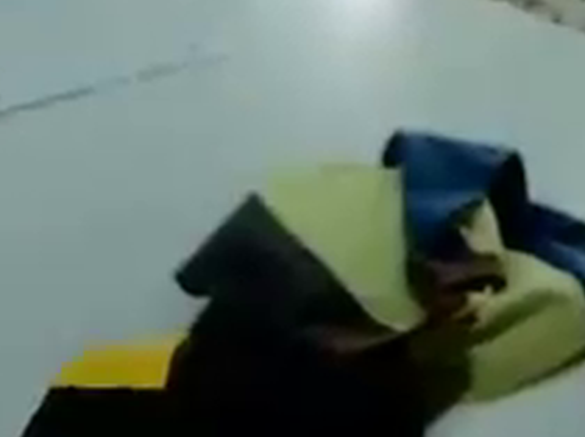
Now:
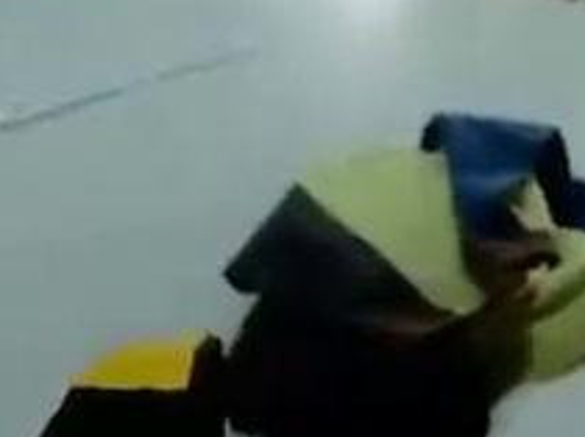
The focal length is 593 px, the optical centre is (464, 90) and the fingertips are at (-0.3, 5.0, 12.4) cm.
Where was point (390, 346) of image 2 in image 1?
[331, 359]
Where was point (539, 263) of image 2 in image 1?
[483, 285]
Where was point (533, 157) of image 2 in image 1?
[488, 179]
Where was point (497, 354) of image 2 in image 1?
[436, 374]
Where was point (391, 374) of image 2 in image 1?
[330, 387]
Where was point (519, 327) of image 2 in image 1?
[460, 348]
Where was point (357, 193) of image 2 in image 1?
[311, 205]
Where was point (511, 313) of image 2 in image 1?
[451, 333]
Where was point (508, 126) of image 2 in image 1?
[467, 147]
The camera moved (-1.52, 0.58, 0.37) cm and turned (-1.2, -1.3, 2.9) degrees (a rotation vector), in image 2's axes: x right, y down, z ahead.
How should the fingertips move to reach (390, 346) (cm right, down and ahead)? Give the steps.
Same point in image 1: (331, 359)
Lens distortion: too large to triangulate
Depth ~ 23.0 cm
Right of the camera ~ -3.1 cm
Down from the camera ~ 10.7 cm
From the fingertips = (right, down, depth) - fingertips = (-3.1, 10.7, 23.0) - (-0.3, 5.0, 12.4) = (-2.8, 5.7, 10.6) cm
If I closed now, would that point be between the fingertips? no
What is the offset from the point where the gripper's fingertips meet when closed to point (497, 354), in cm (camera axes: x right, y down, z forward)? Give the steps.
Same point in image 1: (436, 374)
Lens distortion: too large to triangulate
Depth ~ 26.7 cm
Right of the camera ~ 1.6 cm
Down from the camera ~ 12.9 cm
From the fingertips = (right, down, depth) - fingertips = (1.6, 12.9, 26.7) - (-0.3, 5.0, 12.4) = (1.9, 7.9, 14.3) cm
If I closed now, would that point be between the fingertips? no
